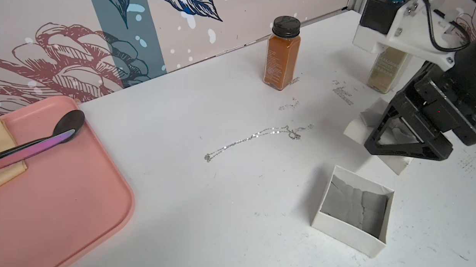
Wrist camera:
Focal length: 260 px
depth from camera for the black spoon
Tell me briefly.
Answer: 14.9 inches or so.
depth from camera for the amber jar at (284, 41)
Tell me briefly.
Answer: 15.9 inches or so.
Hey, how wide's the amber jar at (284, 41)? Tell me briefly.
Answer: 1.9 inches, roughly.
